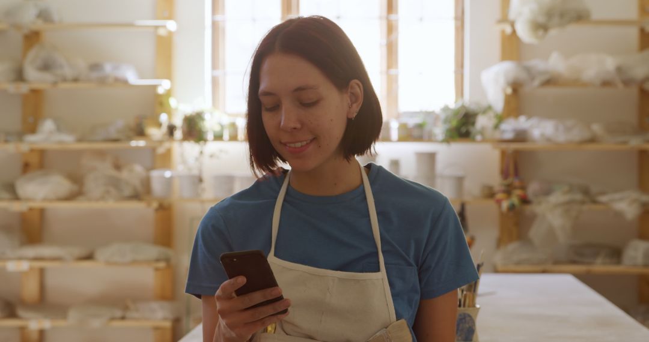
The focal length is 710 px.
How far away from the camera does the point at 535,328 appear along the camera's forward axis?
1930mm

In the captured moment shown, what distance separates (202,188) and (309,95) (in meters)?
3.18

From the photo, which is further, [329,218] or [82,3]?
[82,3]

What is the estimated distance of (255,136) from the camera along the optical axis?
1242 mm

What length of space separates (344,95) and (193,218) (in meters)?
3.09

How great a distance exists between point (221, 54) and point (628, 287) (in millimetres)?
2896

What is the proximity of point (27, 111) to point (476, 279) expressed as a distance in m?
3.85

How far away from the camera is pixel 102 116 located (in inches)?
175

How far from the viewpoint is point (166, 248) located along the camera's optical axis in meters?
4.21

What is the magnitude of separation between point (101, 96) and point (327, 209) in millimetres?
3585

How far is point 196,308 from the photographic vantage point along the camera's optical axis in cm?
434

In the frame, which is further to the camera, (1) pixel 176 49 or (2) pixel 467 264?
(1) pixel 176 49

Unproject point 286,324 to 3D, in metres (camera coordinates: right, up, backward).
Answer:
(-0.06, -0.26, -1.18)

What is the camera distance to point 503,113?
416 cm

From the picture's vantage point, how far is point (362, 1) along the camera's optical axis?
443cm

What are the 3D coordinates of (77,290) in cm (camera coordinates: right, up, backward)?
(-157, -76, -447)

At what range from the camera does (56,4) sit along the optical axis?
175 inches

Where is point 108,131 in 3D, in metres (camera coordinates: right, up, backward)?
(-1.26, 0.23, -4.12)

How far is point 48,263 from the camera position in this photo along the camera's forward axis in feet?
13.4

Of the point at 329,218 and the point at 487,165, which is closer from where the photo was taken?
the point at 329,218

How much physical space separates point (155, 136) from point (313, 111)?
3173 millimetres
